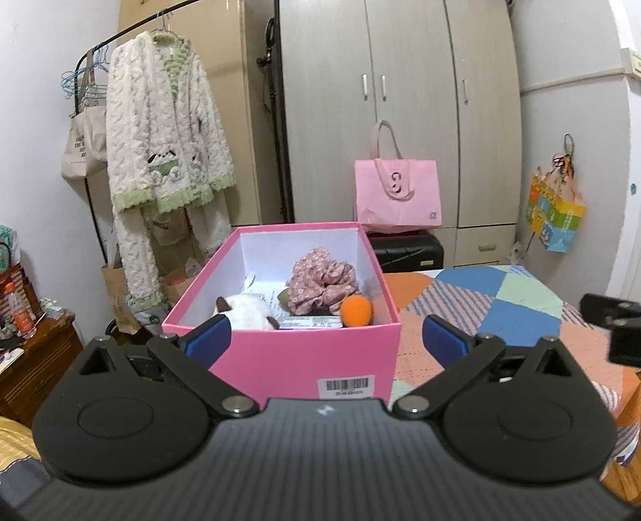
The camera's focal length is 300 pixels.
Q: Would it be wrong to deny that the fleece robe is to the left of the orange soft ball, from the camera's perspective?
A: yes
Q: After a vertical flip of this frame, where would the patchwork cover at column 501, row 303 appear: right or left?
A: right
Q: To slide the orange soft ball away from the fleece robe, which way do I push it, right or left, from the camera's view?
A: right
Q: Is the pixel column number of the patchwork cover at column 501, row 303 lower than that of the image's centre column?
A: no
